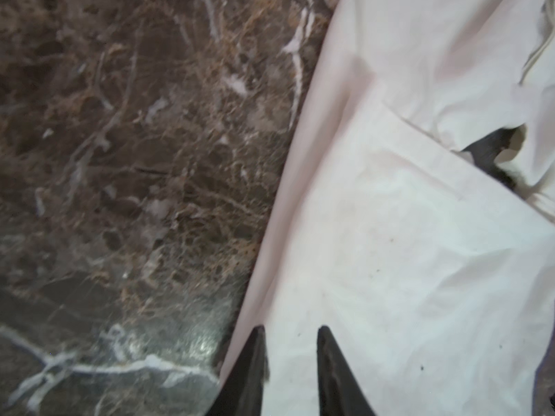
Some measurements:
The distance between the camera and pixel (373,252) comes out to 16 cm.
A string stretched from pixel (255,80) to pixel (457,104) would measure 14 cm.
The nearer to the camera, of pixel (457,104) and pixel (63,366), is pixel (63,366).
Depth comparison of pixel (223,45) and pixel (375,296): the farther is pixel (375,296).
The distance from pixel (375,296) to pixel (63,366) is 18 cm.
